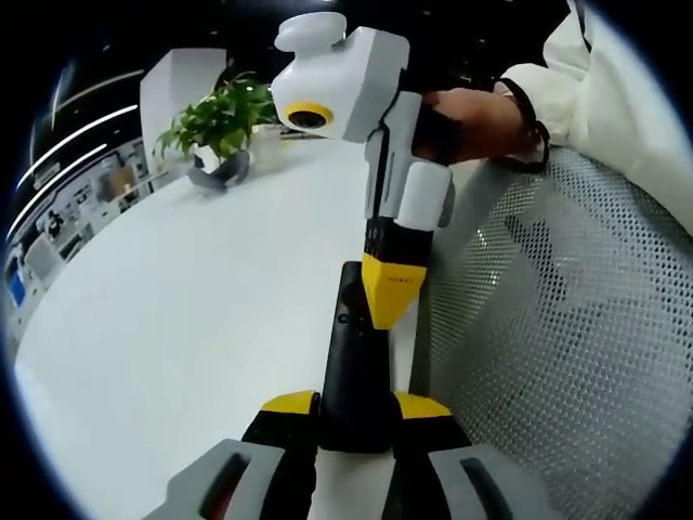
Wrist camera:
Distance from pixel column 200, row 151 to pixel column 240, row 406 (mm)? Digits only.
692
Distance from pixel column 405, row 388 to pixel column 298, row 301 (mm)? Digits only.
112
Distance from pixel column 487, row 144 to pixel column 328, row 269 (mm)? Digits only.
176
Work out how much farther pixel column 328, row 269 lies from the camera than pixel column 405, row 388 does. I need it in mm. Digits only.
97
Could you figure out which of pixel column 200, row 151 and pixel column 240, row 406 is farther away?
pixel column 200, row 151
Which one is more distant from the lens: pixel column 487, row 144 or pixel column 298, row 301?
pixel column 298, row 301
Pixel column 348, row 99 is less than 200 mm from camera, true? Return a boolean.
true
